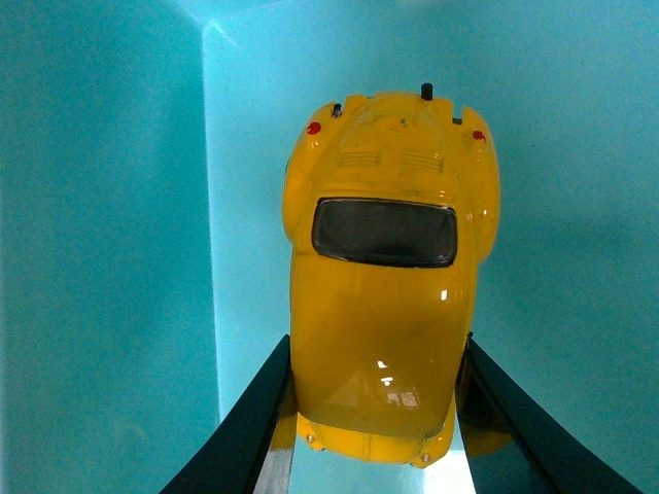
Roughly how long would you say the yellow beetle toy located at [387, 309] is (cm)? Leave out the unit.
8.3
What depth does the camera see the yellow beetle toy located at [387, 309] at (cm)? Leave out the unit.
7.3
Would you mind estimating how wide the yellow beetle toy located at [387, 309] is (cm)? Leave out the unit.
3.5
